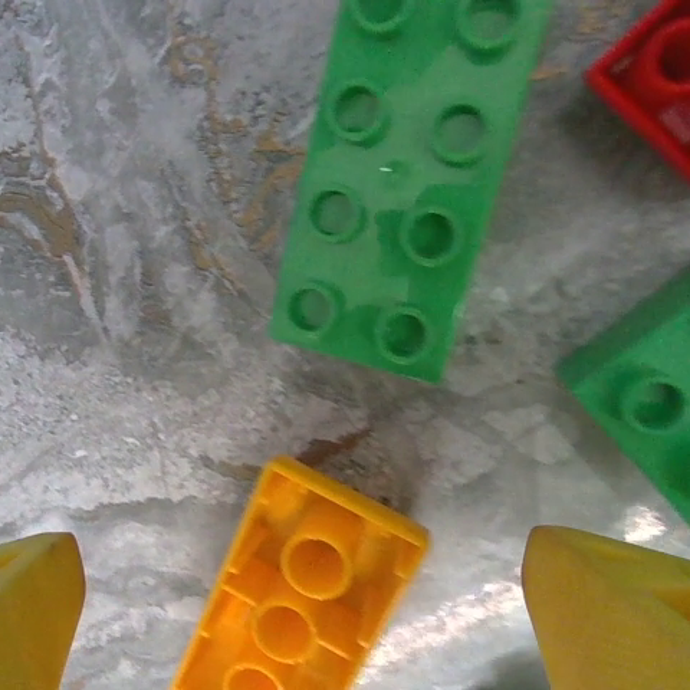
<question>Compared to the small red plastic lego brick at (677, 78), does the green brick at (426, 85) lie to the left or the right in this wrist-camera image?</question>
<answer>Left</answer>
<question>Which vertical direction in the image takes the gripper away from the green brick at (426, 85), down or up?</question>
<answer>Down</answer>
